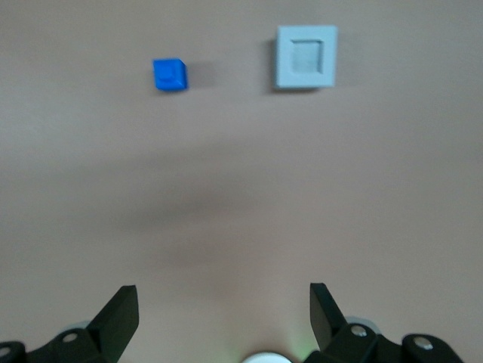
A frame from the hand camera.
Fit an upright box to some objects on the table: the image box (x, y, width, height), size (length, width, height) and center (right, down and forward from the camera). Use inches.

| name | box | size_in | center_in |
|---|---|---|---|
| blue cube | [152, 58, 36, 34] | [1.9, 1.8, 3.0] | [-4.6, -7.1, 19.8] |

